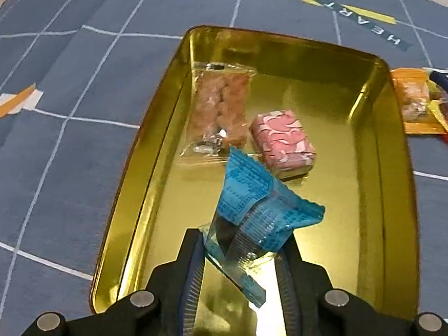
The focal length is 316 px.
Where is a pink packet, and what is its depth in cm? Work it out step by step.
Pixel: (283, 144)
Edge pixels: (266, 113), (299, 177)
Size in pixels = √((299 - 266)² + (177 - 113)²) = 72 px
Physical size ≈ 5.3 cm
Distance = focal length × physical size / size in pixels = 316 × 5.3 / 72 = 23.3 cm
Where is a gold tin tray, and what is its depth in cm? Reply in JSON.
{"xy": [395, 220], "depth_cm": 19.6}
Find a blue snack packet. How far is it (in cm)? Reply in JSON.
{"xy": [257, 215], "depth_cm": 10.7}
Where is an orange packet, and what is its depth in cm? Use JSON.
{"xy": [414, 100], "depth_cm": 25.7}
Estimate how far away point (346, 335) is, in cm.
6.4
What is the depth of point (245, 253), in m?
0.113
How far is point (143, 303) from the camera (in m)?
0.077
